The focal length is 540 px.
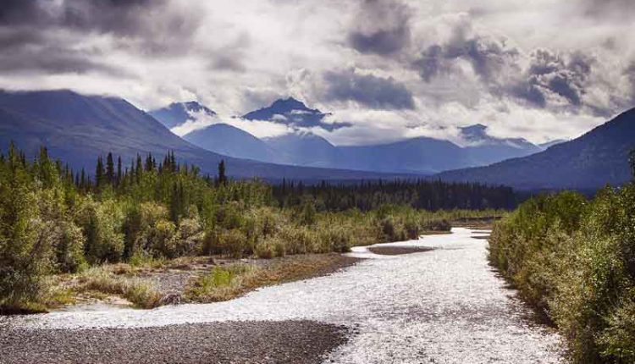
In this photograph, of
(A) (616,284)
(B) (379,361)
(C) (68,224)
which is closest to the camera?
(A) (616,284)

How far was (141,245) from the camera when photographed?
67.4m

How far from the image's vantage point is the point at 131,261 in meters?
60.3

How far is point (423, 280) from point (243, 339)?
29.6 meters

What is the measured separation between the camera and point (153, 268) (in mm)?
58344

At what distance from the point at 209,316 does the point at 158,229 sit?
3985 cm

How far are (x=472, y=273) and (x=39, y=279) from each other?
141ft

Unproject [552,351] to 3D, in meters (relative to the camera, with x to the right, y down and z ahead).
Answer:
(11.22, 8.11, 25.73)

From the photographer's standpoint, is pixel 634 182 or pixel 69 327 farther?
pixel 69 327

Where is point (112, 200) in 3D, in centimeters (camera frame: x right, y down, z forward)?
(-2985, 265, 7831)

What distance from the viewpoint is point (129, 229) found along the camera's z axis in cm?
7031

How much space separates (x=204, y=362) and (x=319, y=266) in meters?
46.2

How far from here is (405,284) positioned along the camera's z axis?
50.4 meters

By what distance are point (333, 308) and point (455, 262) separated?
120 ft

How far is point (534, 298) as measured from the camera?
38344 mm

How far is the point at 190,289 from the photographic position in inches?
1734

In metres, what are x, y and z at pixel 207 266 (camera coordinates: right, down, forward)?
(-12.91, 9.92, 63.44)

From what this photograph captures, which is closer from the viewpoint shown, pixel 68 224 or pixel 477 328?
pixel 477 328

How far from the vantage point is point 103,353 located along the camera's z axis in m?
23.4

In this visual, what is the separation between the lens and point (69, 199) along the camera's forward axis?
225ft

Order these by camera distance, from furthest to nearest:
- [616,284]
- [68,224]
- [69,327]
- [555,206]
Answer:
1. [68,224]
2. [555,206]
3. [69,327]
4. [616,284]

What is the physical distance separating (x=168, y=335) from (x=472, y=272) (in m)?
41.6

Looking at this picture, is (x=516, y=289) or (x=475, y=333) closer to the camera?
(x=475, y=333)
